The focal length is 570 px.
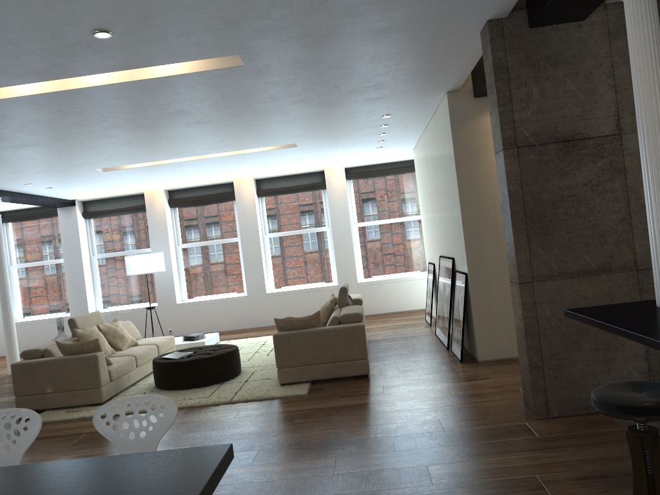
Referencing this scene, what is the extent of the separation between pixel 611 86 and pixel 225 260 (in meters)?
8.84

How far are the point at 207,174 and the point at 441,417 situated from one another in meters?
6.97

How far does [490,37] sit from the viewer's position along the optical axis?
4246 millimetres

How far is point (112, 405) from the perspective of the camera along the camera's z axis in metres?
2.87

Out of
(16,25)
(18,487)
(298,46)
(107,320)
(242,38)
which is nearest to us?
(18,487)

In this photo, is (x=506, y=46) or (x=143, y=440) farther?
(x=506, y=46)

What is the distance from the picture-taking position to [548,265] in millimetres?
4241

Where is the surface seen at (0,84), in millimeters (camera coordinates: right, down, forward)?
(-2514, -1248, 4367)

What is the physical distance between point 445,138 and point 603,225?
2.86 metres

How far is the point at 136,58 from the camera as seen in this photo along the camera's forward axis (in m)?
4.18

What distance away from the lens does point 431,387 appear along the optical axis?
552cm

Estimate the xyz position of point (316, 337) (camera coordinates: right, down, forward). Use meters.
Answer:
(-0.15, 0.97, 6.16)

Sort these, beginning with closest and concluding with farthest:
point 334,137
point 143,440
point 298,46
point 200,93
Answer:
point 143,440, point 298,46, point 200,93, point 334,137

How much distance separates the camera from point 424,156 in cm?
882

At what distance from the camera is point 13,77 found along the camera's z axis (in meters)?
4.26

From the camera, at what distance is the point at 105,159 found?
7.77 meters

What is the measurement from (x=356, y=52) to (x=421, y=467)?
10.4ft

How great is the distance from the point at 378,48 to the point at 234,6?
1468mm

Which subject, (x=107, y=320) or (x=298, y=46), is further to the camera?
(x=107, y=320)

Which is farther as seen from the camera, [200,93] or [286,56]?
[200,93]

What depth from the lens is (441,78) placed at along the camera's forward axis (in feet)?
18.8

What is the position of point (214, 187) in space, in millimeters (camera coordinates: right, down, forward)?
(-2385, -1229, 11784)

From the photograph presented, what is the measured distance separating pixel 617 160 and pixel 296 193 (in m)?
8.02
